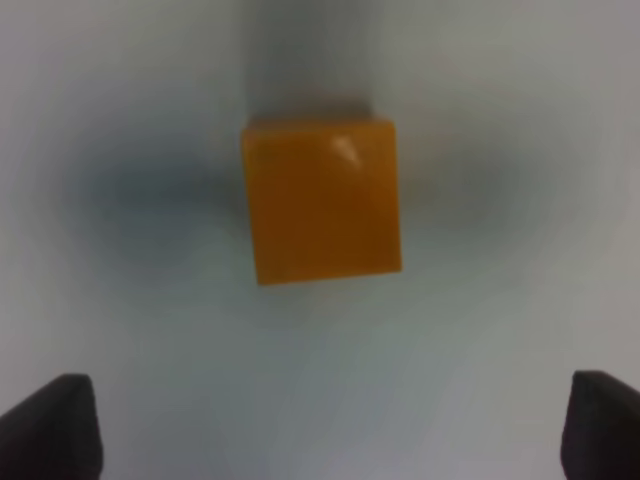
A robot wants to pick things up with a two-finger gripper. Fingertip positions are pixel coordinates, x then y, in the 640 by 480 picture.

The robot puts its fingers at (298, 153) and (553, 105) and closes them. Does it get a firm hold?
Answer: No

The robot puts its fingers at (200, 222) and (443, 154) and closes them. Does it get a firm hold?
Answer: Yes

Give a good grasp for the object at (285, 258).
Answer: [[220, 199], [421, 181]]

